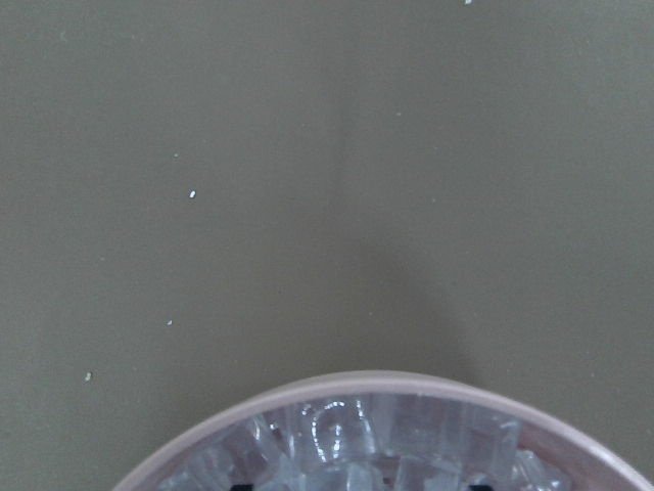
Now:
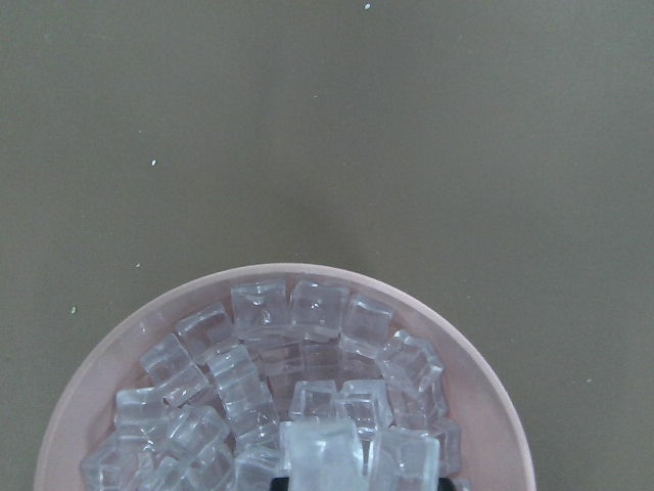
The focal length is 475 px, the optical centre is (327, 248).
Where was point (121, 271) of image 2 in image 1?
[148, 330]
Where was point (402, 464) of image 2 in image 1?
out of view
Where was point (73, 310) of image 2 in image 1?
[87, 377]
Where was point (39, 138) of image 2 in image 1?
[51, 161]
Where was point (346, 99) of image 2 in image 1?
[439, 117]
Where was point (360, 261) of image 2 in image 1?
[452, 325]
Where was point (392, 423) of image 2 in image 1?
out of view
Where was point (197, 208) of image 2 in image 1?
[246, 252]
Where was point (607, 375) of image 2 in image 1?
out of view
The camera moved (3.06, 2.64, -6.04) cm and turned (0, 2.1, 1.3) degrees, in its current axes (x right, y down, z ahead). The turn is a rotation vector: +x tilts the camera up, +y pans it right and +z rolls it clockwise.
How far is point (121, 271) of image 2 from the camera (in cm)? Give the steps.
Same point in image 1: (148, 330)
Lens distortion: small
With the camera's turn undone = (148, 330) rotated by (0, -2.1, -1.3) degrees = (130, 335)
Disparity in y = 335 − 271 = 64 px
Pixels from centre = 335 − 248 = 87 px
Depth = (focal length × move down − pixels from centre × move ahead) ÷ disparity = (475 × 2.64 − 87 × (-6.04)) ÷ 64 = (1254 − (-525.48)) ÷ 64 = 1779.48 ÷ 64 = 27.8 cm
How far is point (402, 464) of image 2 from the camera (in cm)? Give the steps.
Same point in image 1: out of view, so can't triangulate
Depth by eye ≈ 17.1 cm
